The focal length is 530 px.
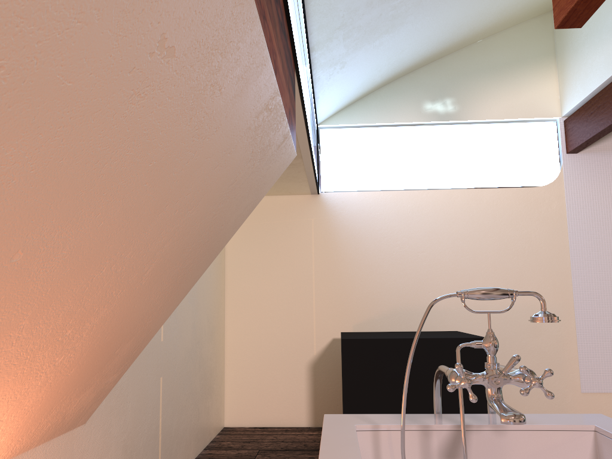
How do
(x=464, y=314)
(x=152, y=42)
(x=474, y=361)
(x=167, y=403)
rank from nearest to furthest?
(x=152, y=42) → (x=167, y=403) → (x=474, y=361) → (x=464, y=314)

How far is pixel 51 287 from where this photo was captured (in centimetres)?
105

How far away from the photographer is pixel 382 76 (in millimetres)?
4390

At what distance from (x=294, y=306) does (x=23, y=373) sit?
3226 millimetres

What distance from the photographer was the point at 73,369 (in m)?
1.48

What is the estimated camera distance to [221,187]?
5.03 ft

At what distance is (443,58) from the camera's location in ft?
15.2

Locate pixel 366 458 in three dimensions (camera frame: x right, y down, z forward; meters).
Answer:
(0.16, 0.56, 1.42)

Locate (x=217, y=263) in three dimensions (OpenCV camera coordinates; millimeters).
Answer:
(-698, 104, 4191)

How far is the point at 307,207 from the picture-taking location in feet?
14.7

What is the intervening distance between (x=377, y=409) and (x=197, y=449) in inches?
49.4

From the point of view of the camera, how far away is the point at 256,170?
1.71m

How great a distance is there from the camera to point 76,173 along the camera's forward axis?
871 mm

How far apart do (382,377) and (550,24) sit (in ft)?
11.5

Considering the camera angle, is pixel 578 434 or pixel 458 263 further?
pixel 458 263

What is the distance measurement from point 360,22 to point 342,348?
6.68 ft

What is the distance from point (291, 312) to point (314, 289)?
27 cm

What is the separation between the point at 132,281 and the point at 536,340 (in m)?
3.70

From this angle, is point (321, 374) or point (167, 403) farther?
point (321, 374)

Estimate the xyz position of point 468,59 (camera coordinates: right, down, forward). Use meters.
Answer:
(1.41, -1.66, 4.61)

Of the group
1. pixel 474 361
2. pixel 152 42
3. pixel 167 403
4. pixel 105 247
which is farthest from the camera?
pixel 474 361

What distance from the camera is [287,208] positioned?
449cm

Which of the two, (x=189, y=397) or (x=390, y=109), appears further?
(x=390, y=109)
